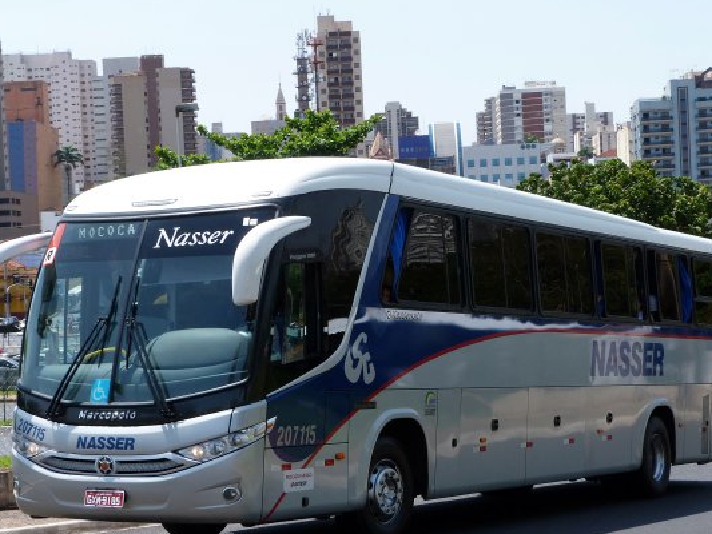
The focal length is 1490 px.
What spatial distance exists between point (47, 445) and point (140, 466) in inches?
36.3

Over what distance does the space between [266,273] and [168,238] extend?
2.95 ft

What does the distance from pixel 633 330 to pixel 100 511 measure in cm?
928

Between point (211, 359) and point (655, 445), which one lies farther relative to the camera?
point (655, 445)

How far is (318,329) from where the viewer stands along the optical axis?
12.1 metres

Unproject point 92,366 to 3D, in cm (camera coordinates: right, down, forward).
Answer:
(-207, 78, 1169)

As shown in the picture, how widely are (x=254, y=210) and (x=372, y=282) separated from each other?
143 centimetres

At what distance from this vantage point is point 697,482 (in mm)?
21714

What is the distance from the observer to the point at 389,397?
13024 millimetres

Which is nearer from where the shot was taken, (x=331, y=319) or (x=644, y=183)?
(x=331, y=319)

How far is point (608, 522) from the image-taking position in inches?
611

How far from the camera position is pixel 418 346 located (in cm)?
1353

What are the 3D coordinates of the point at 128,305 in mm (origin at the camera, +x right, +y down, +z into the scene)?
(-1796, 301, 11758)

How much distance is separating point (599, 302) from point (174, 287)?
7451 mm

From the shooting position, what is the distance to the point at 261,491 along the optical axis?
448 inches

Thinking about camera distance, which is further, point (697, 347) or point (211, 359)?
point (697, 347)

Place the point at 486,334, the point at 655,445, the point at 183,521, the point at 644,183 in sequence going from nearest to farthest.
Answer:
the point at 183,521
the point at 486,334
the point at 655,445
the point at 644,183

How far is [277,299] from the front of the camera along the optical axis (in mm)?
11720

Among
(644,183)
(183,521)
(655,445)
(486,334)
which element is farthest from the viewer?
(644,183)

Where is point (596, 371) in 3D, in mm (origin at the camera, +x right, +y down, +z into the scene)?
(2830, 1234, 17527)

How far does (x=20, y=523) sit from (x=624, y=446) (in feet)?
24.7

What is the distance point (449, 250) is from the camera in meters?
14.3

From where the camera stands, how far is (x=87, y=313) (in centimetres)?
1193
